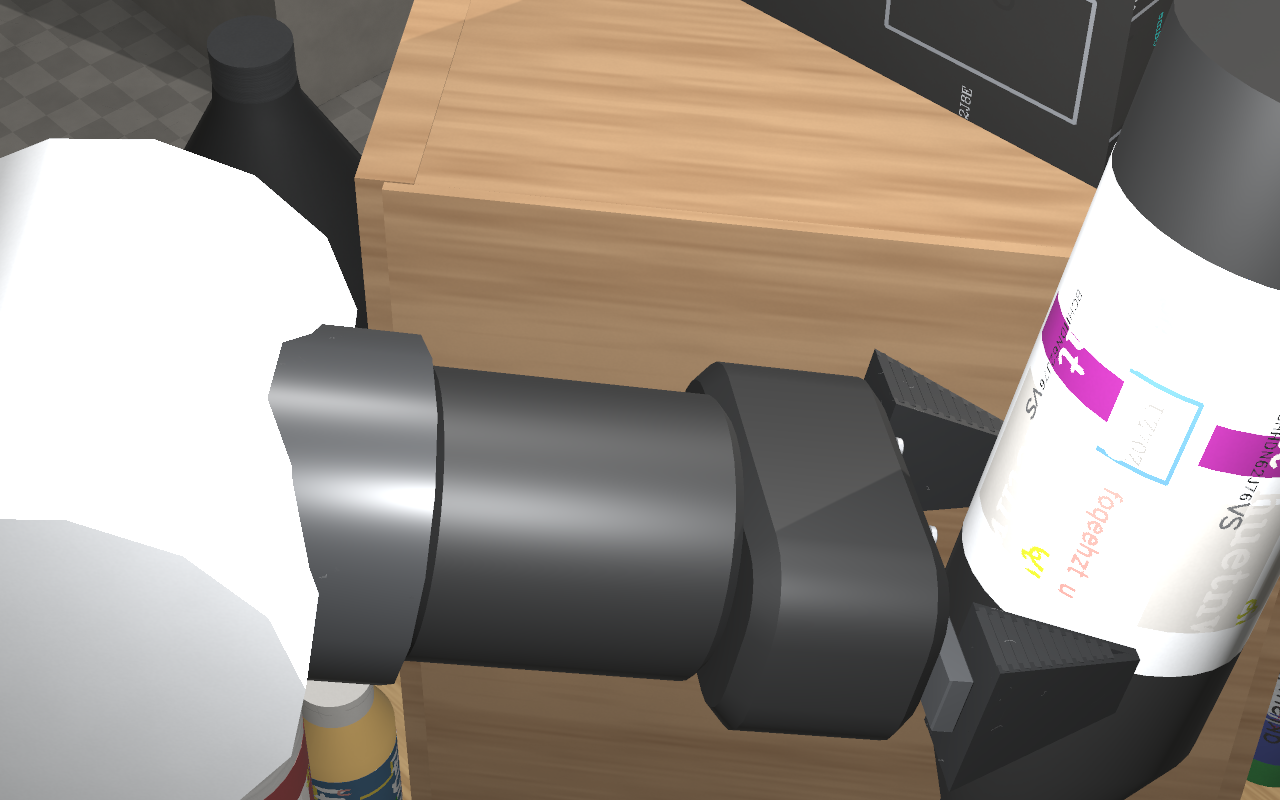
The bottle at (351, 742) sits 95 cm from the camera.
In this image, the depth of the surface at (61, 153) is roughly 56 cm.
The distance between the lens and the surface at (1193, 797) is 89 cm.
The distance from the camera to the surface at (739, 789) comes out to 93 cm.
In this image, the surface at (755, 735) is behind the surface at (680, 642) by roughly 33 cm.
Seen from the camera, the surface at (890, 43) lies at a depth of 77 cm.
